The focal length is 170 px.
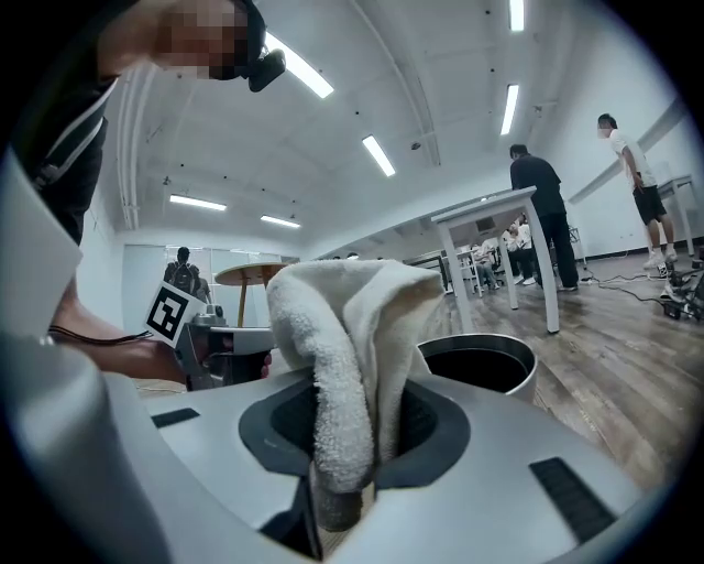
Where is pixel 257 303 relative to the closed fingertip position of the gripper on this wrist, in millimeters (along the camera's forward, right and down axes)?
(4305, -2790, 558)

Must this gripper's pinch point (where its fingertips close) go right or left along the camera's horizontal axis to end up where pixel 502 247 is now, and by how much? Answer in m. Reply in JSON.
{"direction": "right", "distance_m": 1.317}

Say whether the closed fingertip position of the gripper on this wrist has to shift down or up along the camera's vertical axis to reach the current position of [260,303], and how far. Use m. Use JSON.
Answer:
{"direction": "down", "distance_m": 0.563}

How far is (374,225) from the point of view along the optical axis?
468.8cm

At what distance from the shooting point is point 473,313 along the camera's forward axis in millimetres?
1500

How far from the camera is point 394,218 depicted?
4.370m

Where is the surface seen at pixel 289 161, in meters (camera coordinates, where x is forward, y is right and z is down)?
(3.135, -1.458, -2.737)

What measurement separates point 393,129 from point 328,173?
6.247 feet

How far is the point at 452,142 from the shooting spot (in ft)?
9.336

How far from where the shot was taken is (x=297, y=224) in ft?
14.997

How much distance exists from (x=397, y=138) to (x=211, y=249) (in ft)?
17.049

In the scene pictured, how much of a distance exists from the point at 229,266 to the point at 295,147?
3.367 metres

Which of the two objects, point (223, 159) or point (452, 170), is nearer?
point (223, 159)

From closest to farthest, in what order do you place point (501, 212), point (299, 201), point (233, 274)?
point (501, 212) < point (233, 274) < point (299, 201)

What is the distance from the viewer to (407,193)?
4.136 meters

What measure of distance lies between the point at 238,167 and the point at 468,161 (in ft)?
18.253

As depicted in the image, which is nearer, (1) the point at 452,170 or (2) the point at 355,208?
(1) the point at 452,170

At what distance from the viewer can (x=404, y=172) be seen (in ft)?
13.131

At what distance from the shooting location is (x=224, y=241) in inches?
149.83

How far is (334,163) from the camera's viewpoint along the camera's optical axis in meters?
3.504

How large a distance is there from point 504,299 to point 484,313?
25.96 inches

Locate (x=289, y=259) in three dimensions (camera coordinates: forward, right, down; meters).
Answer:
(5.612, -2.275, -0.811)

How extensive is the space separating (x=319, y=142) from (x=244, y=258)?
3.590 metres

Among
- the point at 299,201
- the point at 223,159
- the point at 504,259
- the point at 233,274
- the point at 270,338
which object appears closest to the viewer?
the point at 270,338

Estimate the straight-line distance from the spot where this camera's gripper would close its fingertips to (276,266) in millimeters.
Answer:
930

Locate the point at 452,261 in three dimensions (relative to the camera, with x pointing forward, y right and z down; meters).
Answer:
(0.824, 0.534, -0.113)

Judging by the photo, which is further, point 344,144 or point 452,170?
point 452,170
